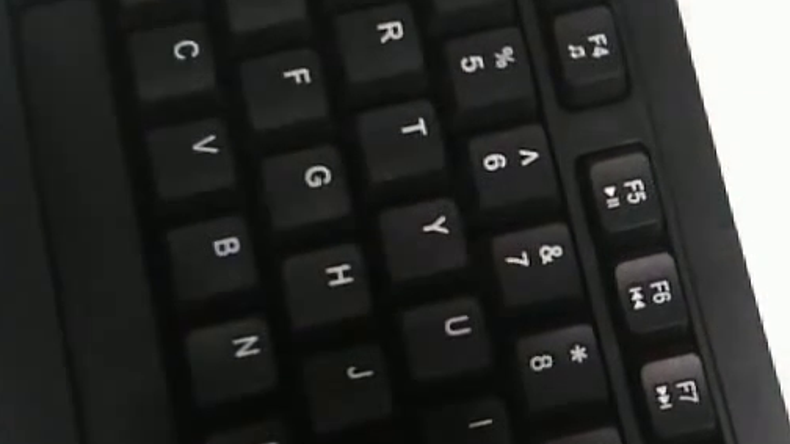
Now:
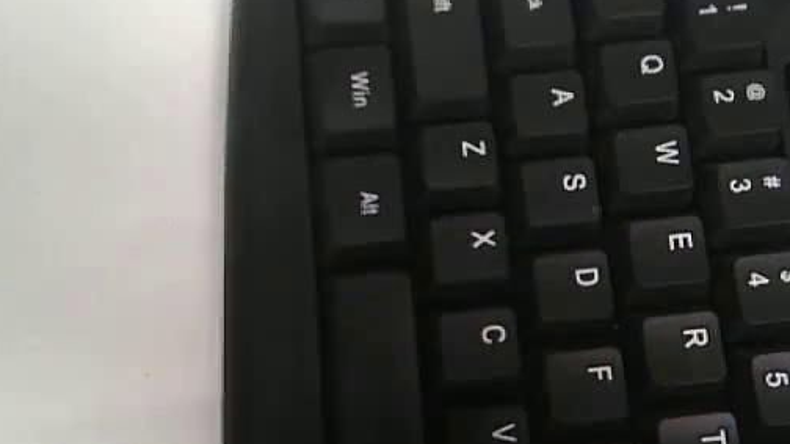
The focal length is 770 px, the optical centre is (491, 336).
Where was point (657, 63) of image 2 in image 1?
out of view
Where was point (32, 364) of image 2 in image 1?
out of view
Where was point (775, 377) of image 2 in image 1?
[470, 61]
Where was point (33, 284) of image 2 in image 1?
out of view
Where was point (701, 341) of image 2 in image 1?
[397, 34]
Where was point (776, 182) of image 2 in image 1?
out of view
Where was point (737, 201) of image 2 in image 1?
out of view
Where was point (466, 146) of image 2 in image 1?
out of view
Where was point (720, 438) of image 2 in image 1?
[420, 126]
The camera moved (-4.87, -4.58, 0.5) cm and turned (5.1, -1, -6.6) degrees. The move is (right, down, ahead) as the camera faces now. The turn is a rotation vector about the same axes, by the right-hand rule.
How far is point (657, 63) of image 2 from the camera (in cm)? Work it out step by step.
Same point in image 1: out of view, so can't triangulate
Depth ≈ 15.7 cm
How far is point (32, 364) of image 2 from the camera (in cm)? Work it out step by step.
Same point in image 1: out of view, so can't triangulate
Depth ≈ 16.0 cm
